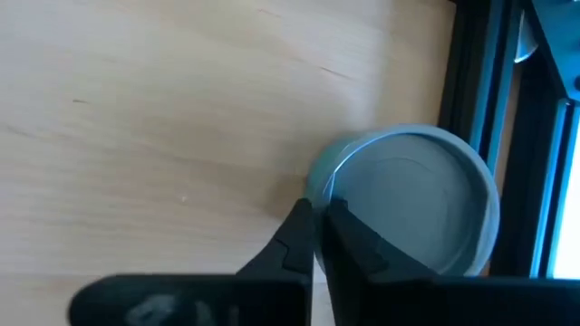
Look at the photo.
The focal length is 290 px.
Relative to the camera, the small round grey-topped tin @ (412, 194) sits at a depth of 11.4 cm.
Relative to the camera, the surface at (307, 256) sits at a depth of 6.3 cm.
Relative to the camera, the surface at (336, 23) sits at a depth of 11.7 cm.
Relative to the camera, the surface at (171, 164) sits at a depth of 10.5 cm.
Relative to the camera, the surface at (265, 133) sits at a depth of 11.4 cm.
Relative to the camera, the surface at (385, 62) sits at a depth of 12.5 cm.
